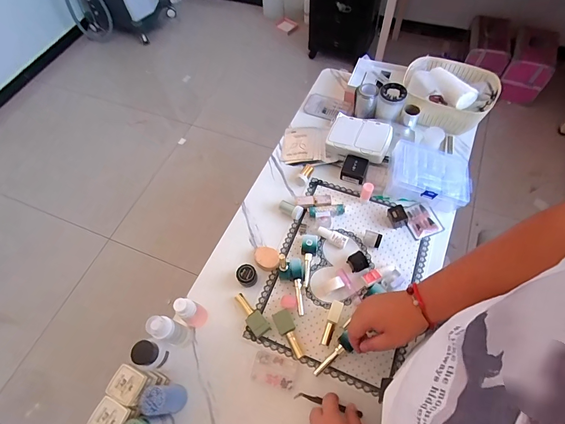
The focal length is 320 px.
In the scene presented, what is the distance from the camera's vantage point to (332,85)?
905 mm

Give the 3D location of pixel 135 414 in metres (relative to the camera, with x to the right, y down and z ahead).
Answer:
(-0.218, 0.299, 0.476)

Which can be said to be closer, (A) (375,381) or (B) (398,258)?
(A) (375,381)

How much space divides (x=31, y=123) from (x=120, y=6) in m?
0.984

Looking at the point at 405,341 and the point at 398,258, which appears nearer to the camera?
the point at 405,341

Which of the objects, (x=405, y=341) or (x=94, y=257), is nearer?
(x=405, y=341)

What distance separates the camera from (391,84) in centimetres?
78.0

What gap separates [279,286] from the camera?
65.1cm

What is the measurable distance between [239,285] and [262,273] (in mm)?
51

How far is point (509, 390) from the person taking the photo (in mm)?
215

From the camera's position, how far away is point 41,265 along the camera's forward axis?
1.563m

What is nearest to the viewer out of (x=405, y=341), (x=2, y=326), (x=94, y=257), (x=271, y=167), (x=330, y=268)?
(x=405, y=341)

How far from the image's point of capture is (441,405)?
0.296m

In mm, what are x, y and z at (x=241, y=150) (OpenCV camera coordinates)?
(-238, -358, 1864)

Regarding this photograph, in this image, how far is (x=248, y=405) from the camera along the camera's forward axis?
57.0 centimetres

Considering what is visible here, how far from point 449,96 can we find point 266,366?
72.5 centimetres

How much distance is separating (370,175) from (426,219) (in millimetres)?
156

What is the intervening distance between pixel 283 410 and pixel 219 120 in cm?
190.6

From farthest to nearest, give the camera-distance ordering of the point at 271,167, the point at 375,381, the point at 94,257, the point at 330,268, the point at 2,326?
the point at 2,326 → the point at 94,257 → the point at 271,167 → the point at 330,268 → the point at 375,381

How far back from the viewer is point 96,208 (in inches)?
75.12

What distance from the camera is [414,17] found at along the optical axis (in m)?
2.134

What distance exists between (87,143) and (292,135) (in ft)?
6.309

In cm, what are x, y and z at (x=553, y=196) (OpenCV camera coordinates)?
(129.9, -7.6, 154.4)
